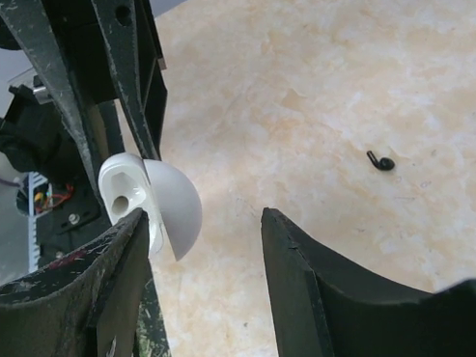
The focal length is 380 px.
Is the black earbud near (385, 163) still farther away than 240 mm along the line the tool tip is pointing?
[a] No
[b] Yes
a
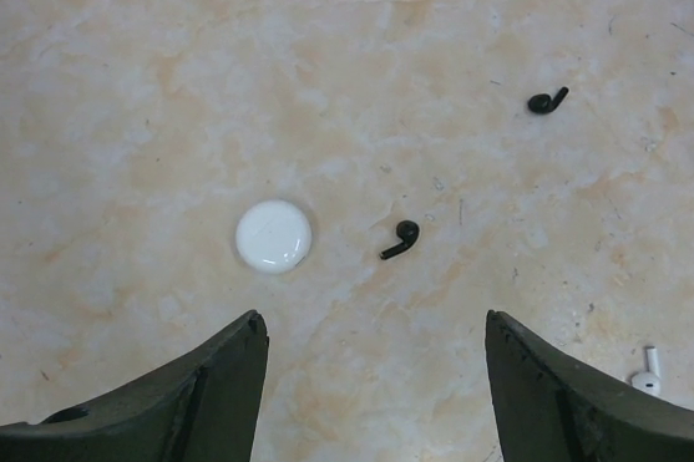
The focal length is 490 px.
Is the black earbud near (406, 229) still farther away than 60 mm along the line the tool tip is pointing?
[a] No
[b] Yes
b
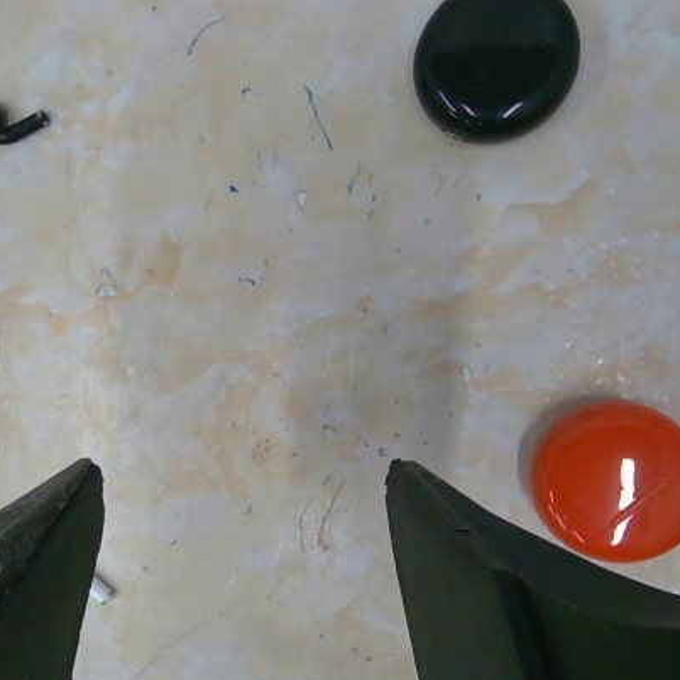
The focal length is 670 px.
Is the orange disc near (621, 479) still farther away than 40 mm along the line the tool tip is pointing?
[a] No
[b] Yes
a
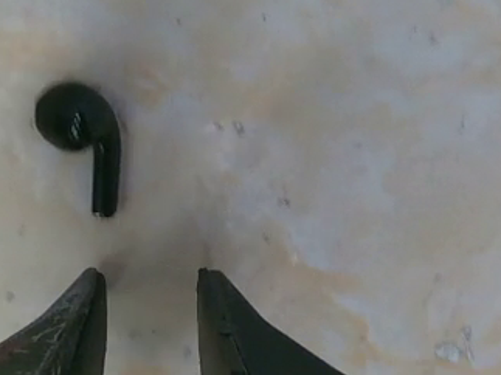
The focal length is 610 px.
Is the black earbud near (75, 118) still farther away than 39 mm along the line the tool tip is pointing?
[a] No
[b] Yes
a
